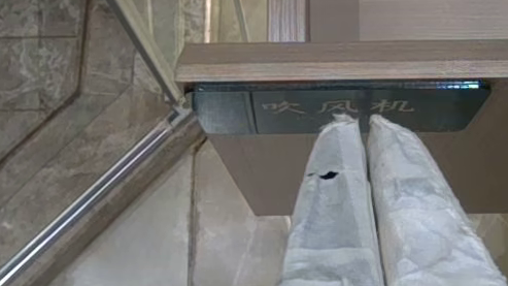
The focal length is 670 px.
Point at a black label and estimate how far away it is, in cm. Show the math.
Position in the image: (272, 107)
Opposite edges: (195, 110), (483, 106)
Size in pixels = √((483 - 195)² + (110 - 106)²) = 288 px
True size ≈ 9.5 cm
Depth = focal length × true size / size in pixels = 670 × 9.5 / 288 = 22.1 cm
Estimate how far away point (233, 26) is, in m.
0.694
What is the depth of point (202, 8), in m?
0.671
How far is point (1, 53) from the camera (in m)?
0.674
